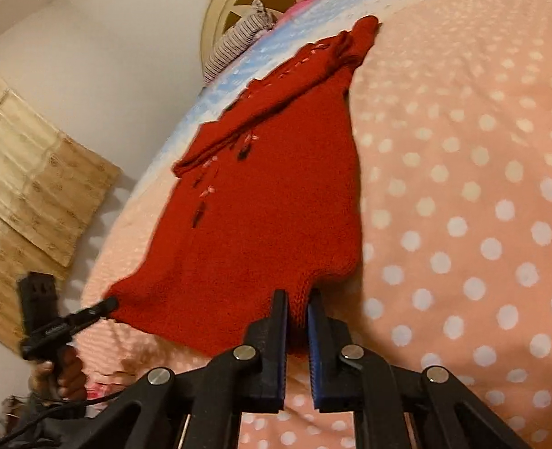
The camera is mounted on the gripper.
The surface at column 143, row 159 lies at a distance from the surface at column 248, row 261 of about 231cm.
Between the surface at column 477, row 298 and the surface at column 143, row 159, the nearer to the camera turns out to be the surface at column 477, row 298.
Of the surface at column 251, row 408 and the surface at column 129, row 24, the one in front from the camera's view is the surface at column 251, row 408.
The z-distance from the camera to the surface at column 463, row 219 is 11cm.
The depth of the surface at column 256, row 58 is 90cm.
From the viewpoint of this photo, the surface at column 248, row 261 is 19cm away.
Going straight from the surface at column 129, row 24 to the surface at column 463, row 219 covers 282cm.
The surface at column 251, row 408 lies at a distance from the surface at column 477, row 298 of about 9cm.
